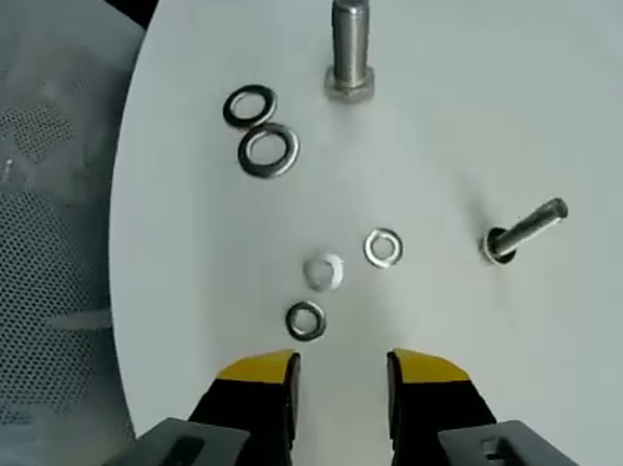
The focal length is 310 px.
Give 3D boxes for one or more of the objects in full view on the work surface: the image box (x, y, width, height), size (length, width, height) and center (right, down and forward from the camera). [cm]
- silver metal bolt: [483, 198, 85, 66], [1.8, 1.6, 5.9], [9.1, 0.1, 11.5] cm

